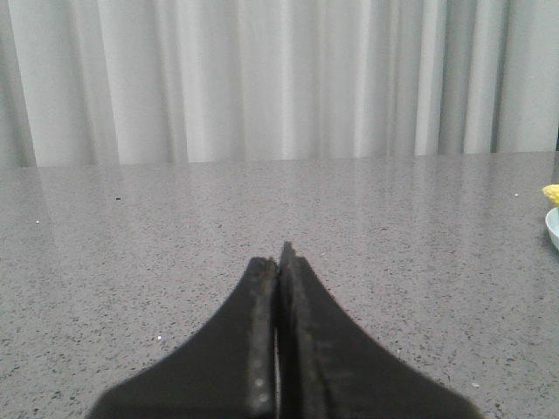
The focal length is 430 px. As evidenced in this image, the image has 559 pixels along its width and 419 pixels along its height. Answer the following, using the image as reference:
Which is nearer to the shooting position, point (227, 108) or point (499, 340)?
point (499, 340)

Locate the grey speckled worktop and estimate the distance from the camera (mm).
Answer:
(175, 227), 474 mm

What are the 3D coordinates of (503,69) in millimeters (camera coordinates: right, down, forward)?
(387, -209, 748)

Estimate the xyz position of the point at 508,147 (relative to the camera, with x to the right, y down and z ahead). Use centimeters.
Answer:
(41.5, -7.7, 78.4)

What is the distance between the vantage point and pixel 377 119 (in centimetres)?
75.8

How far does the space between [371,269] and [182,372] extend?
0.316 m

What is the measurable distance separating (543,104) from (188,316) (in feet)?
2.367

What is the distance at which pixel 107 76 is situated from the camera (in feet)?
2.381

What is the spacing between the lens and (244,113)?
76.3cm

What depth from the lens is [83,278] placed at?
36.8 centimetres

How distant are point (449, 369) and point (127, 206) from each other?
43.1 cm

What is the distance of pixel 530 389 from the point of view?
229mm

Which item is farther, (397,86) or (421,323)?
(397,86)

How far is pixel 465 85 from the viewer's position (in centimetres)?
75.0

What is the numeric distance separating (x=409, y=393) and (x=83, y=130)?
0.813 meters

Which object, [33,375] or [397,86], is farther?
[397,86]

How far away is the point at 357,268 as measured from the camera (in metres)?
0.366

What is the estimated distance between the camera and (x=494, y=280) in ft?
1.112
